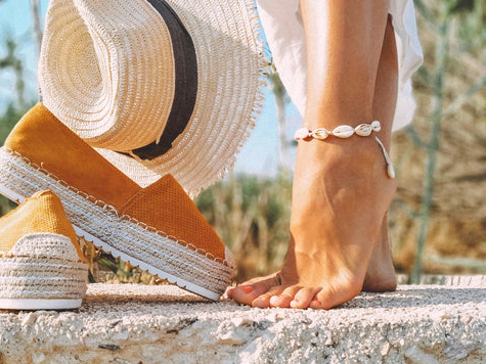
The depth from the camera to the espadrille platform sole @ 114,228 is 0.91 metres.
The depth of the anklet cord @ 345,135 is 0.88 metres.
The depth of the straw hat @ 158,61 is 1.01 metres.
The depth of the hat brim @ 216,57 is 1.06 metres.
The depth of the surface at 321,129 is 0.89 metres.
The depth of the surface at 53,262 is 0.81 metres.
